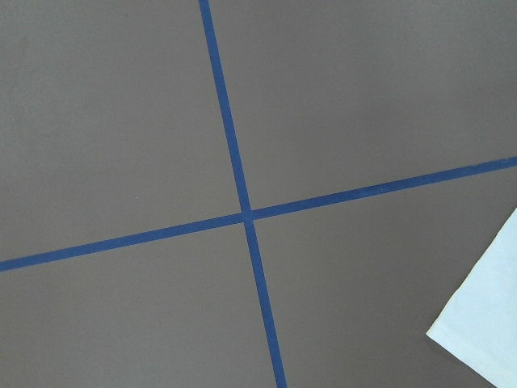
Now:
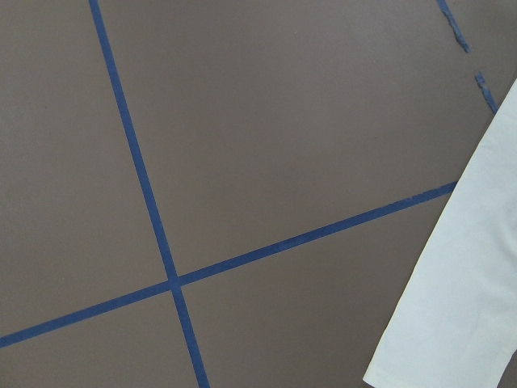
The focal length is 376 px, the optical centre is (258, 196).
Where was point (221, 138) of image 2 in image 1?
[311, 70]
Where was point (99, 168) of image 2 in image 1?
[180, 88]
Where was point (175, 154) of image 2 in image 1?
[260, 82]
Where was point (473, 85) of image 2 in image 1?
out of view
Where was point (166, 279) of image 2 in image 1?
[239, 211]
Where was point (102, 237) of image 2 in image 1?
[179, 161]
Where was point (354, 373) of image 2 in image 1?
[417, 327]
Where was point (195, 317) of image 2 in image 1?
[266, 252]
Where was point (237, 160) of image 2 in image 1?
[325, 96]
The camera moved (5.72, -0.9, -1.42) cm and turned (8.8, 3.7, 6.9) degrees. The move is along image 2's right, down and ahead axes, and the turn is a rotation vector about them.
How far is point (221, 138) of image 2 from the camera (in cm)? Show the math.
Same point in image 1: (311, 70)
Lens distortion: small
Corrected for the turn = (311, 70) rotated by (-8.8, -3.7, -6.9) degrees = (273, 128)
Shift in x = 273 - 221 = 52 px
Pixels from centre = 273 - 258 = 15 px
Depth = (focal length * move right - pixels from centre * move ahead) / shift = (376 * 5.72 - 15 * (-1.42)) / 52 = (2150.72 - (-21.3)) / 52 = 2172.02 / 52 = 41.8 cm
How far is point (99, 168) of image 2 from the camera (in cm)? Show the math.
Same point in image 1: (180, 88)
Lens distortion: small
Corrected for the turn = (180, 88) rotated by (-8.8, -3.7, -6.9) degrees = (148, 158)
Shift in x = 148 - 99 = 49 px
Pixels from centre = 148 - 258 = -110 px
Depth = (focal length * move right - pixels from centre * move ahead) / shift = (376 * 5.72 - (-110) * (-1.42)) / 49 = (2150.72 - 156.2) / 49 = 1994.52 / 49 = 40.7 cm
